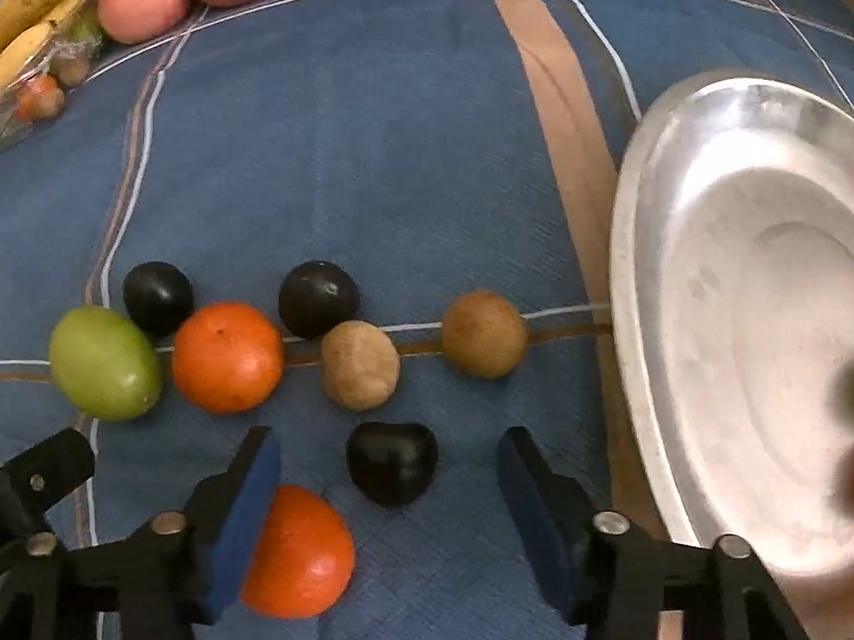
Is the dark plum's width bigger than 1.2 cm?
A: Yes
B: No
A

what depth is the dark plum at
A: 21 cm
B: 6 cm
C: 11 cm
C

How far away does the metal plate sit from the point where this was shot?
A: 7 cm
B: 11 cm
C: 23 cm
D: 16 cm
B

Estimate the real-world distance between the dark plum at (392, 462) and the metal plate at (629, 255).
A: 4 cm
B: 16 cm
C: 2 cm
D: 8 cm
D

